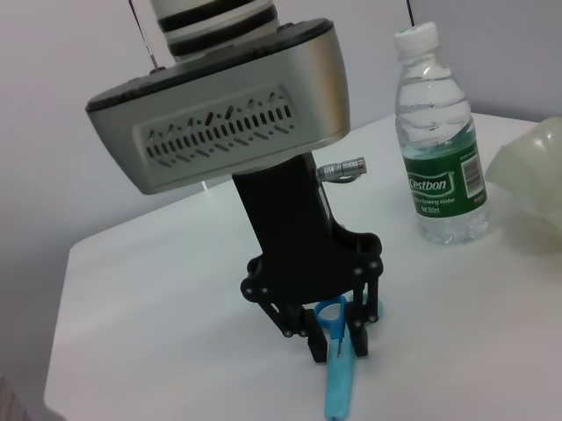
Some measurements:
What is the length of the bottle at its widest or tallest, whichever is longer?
17.7 centimeters.
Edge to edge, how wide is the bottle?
5.8 centimeters.
